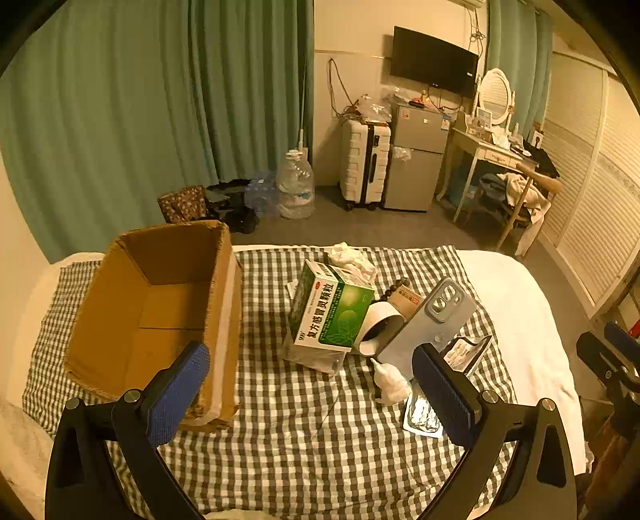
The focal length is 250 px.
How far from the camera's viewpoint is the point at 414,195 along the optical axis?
1.49 meters

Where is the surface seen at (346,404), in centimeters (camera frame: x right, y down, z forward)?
(4.8, 18.1, 30.3)

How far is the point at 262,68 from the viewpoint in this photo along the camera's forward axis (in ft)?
4.06

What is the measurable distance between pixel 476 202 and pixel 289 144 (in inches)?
58.14

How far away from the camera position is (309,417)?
28.8 cm

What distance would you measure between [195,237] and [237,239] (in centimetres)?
112.6

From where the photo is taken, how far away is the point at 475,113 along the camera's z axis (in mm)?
1192

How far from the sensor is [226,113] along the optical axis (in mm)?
1457

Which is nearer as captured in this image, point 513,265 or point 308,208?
point 513,265

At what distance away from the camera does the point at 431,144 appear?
4.003 ft

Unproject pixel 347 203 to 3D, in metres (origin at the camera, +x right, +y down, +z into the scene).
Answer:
(0.244, -0.475, 1.618)

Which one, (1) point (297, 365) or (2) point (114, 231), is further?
(2) point (114, 231)

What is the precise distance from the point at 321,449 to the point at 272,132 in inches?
73.83

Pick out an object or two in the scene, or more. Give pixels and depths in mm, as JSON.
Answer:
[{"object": "green-and-white medicine box", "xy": [330, 310], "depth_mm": 267}, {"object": "grey phone", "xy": [432, 320], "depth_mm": 288}, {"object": "open cardboard box", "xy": [160, 304], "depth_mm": 400}]

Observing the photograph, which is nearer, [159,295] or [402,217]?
[159,295]

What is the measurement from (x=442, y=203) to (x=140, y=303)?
2.07 meters

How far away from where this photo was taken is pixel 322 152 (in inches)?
65.55

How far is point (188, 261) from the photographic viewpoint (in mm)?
400
